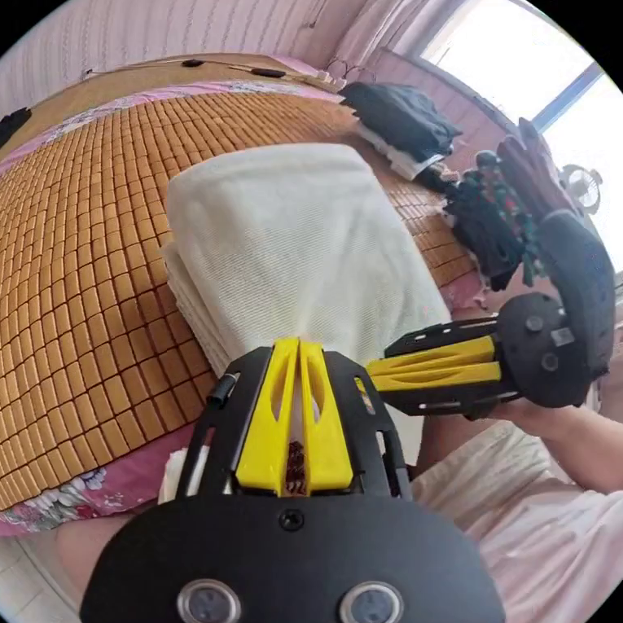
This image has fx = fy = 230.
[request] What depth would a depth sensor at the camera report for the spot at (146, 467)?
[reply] Estimated at 172 millimetres.
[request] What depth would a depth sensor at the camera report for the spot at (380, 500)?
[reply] Estimated at 44 millimetres.
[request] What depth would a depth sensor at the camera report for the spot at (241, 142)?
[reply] Estimated at 438 millimetres.
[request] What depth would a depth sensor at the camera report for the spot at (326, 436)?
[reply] Estimated at 67 millimetres.
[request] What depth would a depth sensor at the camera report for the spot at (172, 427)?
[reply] Estimated at 198 millimetres.
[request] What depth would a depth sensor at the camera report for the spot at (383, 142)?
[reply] Estimated at 565 millimetres.
